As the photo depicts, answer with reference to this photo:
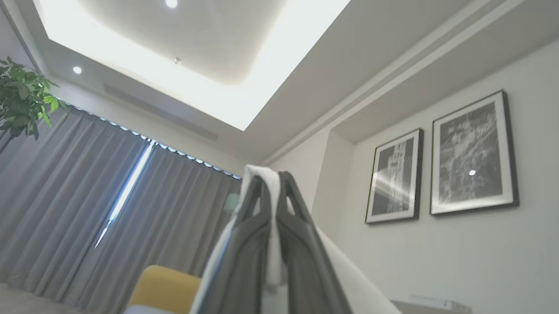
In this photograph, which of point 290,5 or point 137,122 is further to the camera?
point 137,122

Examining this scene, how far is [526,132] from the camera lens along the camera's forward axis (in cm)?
122.8

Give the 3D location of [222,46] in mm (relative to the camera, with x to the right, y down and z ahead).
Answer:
(-492, -954, 2365)

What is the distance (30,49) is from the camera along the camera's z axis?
8.997 ft

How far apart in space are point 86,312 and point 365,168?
3027 mm

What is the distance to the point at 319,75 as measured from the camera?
2.247m

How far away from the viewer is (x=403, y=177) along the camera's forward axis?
5.756 feet

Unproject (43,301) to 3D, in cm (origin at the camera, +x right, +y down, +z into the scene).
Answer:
(-225.9, 138.6, 248.4)

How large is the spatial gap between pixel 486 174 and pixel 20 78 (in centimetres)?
363.2

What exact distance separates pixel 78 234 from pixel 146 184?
887 millimetres

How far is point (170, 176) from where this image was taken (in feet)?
11.632

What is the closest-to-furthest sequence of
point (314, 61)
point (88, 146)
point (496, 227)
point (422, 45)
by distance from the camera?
point (496, 227) < point (422, 45) < point (314, 61) < point (88, 146)

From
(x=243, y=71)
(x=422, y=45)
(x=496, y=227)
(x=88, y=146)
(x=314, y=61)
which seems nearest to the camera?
(x=496, y=227)

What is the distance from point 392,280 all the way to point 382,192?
57.0cm

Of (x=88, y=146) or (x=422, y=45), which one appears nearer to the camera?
(x=422, y=45)

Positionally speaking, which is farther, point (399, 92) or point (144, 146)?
point (144, 146)

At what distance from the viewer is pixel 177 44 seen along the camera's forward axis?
2496mm

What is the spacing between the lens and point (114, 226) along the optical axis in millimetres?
3106

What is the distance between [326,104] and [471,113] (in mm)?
1194

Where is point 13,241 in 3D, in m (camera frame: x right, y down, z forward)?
(-2.734, 0.874, 2.661)

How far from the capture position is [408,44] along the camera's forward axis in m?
1.809

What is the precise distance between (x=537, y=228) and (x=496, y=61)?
91.6 centimetres

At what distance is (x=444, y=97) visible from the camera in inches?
70.00
